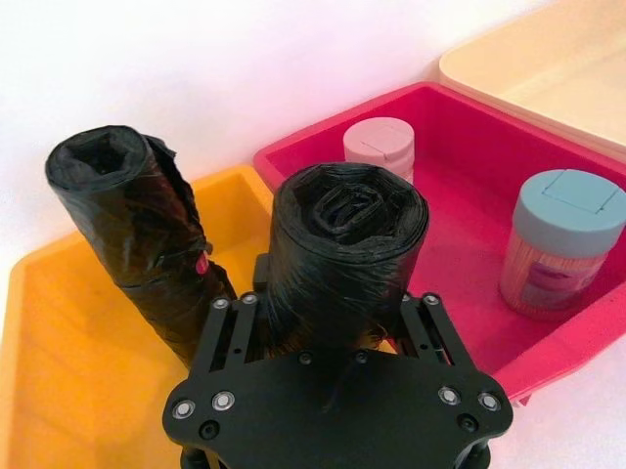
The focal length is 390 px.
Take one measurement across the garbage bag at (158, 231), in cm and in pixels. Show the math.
Actual size ≈ 4.8 cm
Edges: (105, 267), (195, 208)
Apparent size = √((195 − 105)² + (267 − 208)²) = 108 px
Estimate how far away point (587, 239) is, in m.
0.190
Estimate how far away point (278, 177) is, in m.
0.294
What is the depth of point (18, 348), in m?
0.215
